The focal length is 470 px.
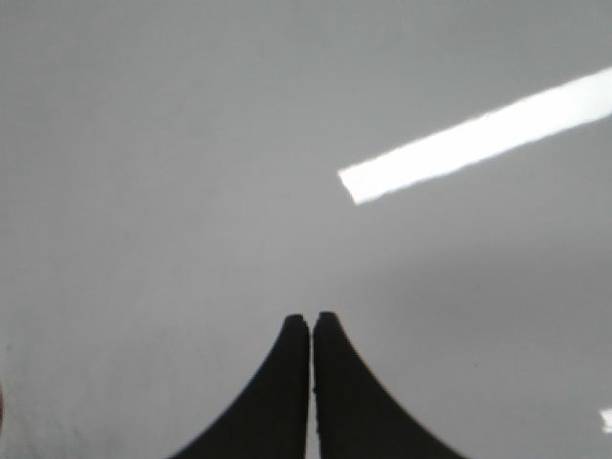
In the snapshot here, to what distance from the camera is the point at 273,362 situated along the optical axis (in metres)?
0.089

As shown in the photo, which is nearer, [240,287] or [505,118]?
[505,118]

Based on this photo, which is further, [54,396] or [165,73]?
[165,73]

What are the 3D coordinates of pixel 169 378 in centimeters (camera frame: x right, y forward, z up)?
(-8.7, 29.2, -9.8)

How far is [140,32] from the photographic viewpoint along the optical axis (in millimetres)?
371

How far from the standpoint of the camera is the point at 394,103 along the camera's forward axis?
27.8cm

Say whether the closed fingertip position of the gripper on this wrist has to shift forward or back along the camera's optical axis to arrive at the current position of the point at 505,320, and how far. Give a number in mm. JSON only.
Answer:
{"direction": "forward", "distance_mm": 111}

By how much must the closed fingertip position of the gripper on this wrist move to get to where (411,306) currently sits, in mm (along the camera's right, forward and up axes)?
(53, 129, -14)

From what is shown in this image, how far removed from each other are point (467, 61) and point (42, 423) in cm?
35.5

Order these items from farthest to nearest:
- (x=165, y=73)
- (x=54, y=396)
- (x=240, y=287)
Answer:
(x=165, y=73) > (x=54, y=396) > (x=240, y=287)

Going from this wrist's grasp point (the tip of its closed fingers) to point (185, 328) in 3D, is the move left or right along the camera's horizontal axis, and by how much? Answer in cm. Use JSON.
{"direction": "left", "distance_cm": 7.8}

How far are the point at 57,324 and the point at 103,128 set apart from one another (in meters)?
0.148

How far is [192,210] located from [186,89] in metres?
0.093

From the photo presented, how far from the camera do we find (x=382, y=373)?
246 mm

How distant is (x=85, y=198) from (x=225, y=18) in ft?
0.550

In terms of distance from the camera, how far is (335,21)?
30.5 centimetres

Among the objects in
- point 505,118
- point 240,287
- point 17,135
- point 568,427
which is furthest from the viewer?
point 17,135

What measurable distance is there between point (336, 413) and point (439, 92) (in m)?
0.233

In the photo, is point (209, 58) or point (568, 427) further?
point (209, 58)

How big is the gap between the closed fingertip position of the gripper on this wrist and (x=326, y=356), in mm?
27

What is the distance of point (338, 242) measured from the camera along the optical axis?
26.9 cm

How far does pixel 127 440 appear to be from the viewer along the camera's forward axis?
292mm

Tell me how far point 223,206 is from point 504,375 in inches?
7.39

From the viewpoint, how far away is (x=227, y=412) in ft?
0.244

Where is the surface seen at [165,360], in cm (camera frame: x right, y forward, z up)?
(-9.0, 29.5, -8.9)

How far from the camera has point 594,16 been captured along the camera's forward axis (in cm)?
24.2

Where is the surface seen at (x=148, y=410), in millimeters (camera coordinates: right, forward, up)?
(-100, 292, -118)
